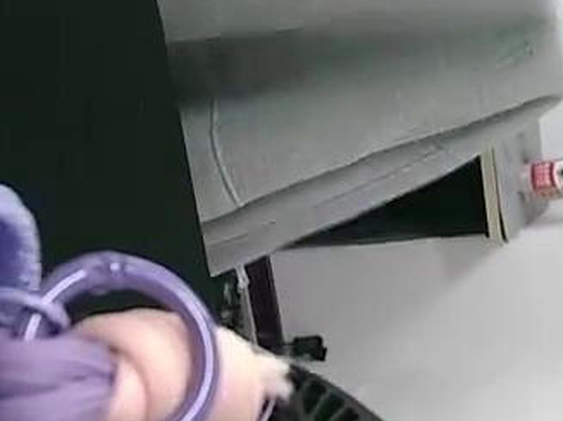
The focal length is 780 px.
Question: How far would I have to move to get from point (204, 160) to point (464, 327) in a straight line, in m?
Answer: about 1.10 m

Question: Measure point (515, 349) to point (241, 323), straight line. Give it in m.
Answer: about 0.70 m

Question: Compute the depth of point (508, 196) in camera coordinates. Give it in m.
Answer: about 1.74 m

